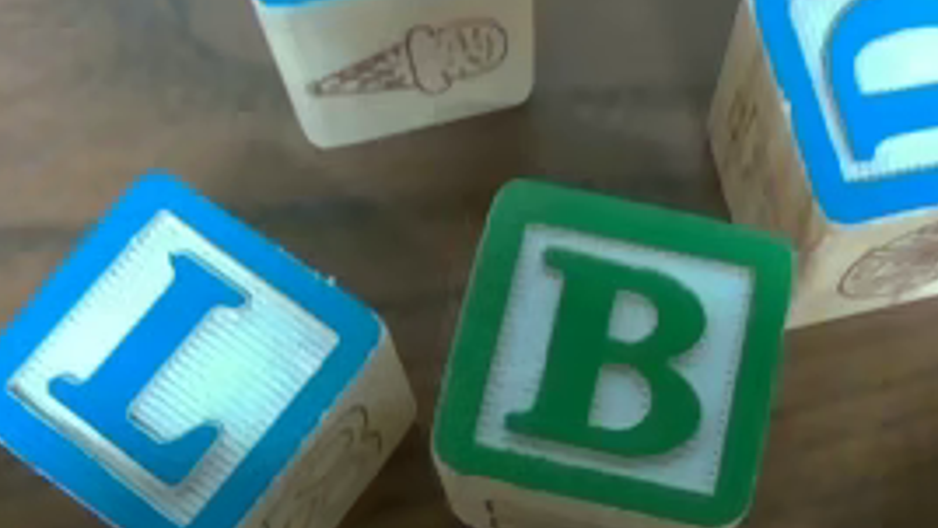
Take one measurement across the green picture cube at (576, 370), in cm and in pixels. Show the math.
Real size ≈ 3.0 cm
Opposite edges: (456, 344), (766, 413)
Apparent size = √((766 − 456)² + (413 − 344)²) = 318 px
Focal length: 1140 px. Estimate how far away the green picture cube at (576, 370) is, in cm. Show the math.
Distance = focal length × real size / apparent size = 1140 × 3.0 / 318 = 10.8 cm
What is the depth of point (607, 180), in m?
0.14
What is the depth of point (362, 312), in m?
0.11
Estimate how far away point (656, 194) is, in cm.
14.4
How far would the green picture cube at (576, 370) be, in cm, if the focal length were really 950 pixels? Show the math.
Distance = focal length × real size / apparent size = 950 × 3.0 / 318 = 9.0 cm
